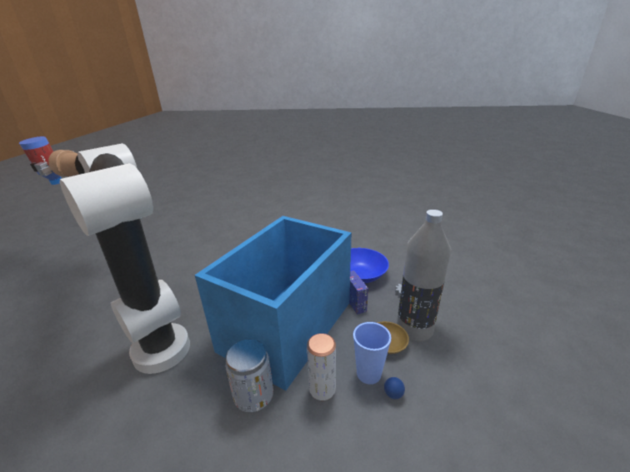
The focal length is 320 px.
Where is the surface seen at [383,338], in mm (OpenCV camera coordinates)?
(140, 207, 652)

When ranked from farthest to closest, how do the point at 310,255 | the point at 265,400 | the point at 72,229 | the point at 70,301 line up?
the point at 72,229, the point at 70,301, the point at 310,255, the point at 265,400

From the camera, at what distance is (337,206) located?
4.714 feet

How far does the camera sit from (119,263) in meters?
0.571

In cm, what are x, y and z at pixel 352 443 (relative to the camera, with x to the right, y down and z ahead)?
(6.5, 36.2, 56.3)

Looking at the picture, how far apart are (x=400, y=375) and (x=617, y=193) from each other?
59.53 inches

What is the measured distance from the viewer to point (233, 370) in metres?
0.562

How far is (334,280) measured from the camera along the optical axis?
29.36 inches

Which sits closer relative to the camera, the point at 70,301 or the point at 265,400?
the point at 265,400

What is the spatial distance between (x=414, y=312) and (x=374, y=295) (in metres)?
0.192

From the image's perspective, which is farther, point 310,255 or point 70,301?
point 70,301

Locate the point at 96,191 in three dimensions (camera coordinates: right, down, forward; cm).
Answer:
(-33.1, -6.8, 49.1)

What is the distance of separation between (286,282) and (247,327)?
12.35 inches

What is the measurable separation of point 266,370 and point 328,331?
0.236 meters

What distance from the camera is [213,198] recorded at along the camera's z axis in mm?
1553

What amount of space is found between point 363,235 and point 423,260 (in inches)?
21.83

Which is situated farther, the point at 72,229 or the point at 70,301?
the point at 72,229

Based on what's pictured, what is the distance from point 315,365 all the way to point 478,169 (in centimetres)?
165.2

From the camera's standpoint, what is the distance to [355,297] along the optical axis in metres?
0.825

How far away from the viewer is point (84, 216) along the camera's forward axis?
1.576 ft

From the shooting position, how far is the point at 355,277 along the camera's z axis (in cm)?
84.8

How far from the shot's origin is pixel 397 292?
89.5cm

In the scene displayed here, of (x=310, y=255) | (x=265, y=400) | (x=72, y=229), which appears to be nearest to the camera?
(x=265, y=400)
